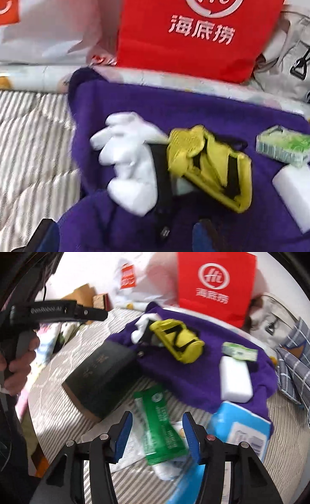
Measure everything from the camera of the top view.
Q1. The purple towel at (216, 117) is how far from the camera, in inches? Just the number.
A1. 13.8

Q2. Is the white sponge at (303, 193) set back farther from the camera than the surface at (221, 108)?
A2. no

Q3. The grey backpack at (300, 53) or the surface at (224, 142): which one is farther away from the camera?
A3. grey backpack at (300, 53)

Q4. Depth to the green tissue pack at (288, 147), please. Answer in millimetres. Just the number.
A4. 295

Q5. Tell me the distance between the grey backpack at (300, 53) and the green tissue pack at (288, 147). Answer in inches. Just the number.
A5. 8.6

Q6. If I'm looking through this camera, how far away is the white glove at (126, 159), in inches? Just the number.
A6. 9.0

